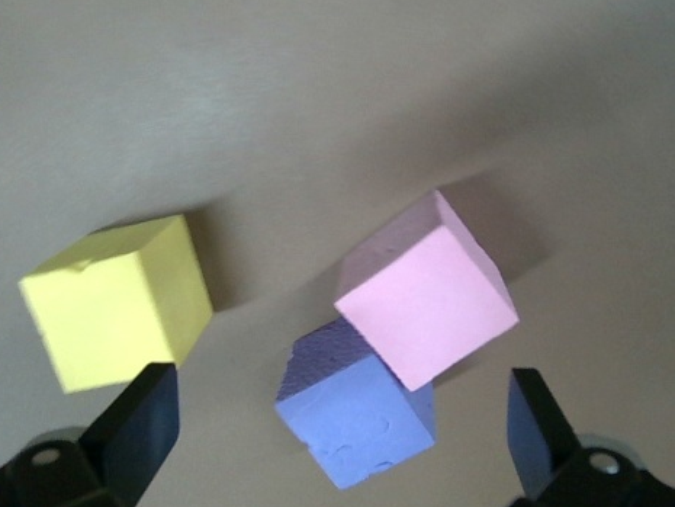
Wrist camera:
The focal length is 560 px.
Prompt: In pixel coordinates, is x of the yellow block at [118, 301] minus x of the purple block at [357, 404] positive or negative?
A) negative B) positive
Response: A) negative

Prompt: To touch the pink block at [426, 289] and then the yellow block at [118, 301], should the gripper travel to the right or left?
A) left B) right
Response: A) left

